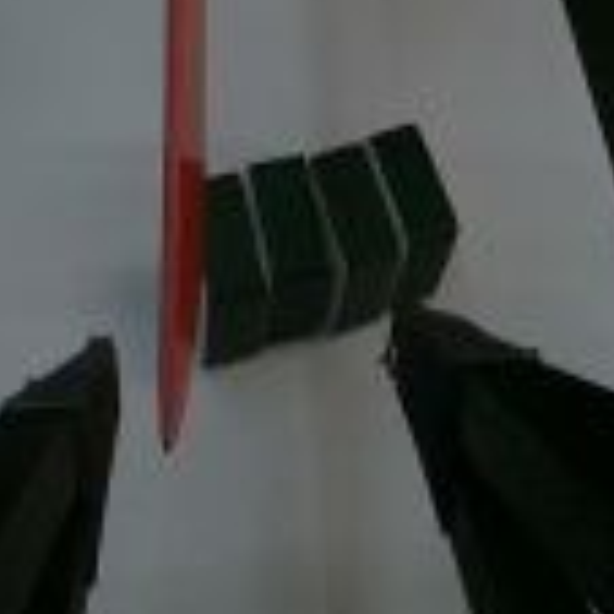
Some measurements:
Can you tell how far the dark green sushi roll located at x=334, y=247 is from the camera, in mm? 287mm
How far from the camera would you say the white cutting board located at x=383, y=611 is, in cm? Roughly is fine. 29cm
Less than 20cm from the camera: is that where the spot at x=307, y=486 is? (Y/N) N
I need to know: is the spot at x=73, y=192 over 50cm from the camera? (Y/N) N
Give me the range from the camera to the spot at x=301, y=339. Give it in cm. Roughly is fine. 32cm
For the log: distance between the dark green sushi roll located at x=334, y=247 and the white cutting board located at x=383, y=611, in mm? 93mm
